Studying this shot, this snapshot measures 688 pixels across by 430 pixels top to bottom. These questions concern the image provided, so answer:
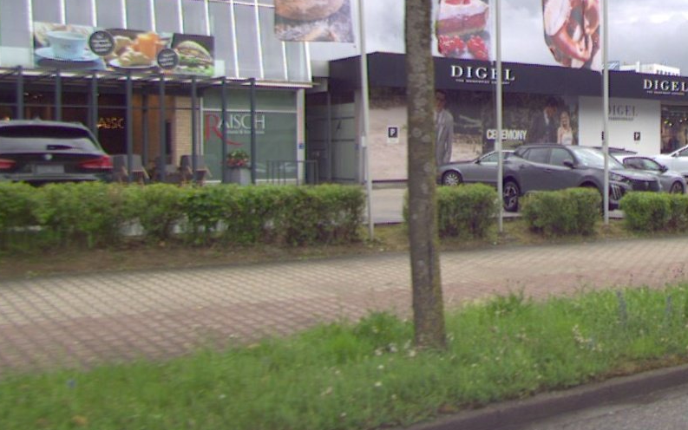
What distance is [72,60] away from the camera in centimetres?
2630

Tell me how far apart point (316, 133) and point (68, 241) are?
75.2 ft

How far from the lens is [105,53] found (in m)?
26.7

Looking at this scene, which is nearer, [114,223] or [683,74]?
[114,223]

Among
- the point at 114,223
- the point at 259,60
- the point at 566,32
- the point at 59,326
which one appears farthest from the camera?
the point at 259,60

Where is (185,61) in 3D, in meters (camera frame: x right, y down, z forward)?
(-4.71, -4.56, 27.72)

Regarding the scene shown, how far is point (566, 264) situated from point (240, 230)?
4.36 metres

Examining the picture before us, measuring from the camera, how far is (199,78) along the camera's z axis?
2654 centimetres

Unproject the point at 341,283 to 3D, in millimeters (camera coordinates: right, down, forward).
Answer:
(4, 723, 9831)

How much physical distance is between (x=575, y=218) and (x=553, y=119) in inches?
786

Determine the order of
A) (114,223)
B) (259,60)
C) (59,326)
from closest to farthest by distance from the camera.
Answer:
(59,326) → (114,223) → (259,60)

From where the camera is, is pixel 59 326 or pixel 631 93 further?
pixel 631 93

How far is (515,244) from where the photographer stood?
526 inches

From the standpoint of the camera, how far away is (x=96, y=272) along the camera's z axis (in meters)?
10.4

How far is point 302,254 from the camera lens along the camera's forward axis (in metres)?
12.1

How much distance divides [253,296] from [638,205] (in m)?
9.06

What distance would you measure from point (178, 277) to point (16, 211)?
2212 mm

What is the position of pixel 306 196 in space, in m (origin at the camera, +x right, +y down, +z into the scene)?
(-0.48, -0.25, 12.24)

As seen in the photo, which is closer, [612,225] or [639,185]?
[612,225]

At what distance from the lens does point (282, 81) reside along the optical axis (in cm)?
2923

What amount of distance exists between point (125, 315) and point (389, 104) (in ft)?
75.6

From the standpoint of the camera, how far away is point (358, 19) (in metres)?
12.7

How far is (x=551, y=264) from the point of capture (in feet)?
36.8
